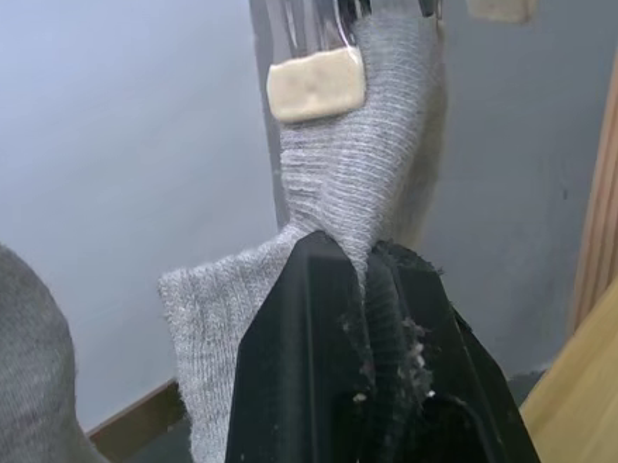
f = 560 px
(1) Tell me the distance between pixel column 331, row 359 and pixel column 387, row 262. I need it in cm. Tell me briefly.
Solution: ~2.4 centimetres
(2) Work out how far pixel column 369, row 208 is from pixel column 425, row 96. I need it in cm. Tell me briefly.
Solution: Somewhere around 2.6 centimetres.
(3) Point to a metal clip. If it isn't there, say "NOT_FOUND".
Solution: column 316, row 80
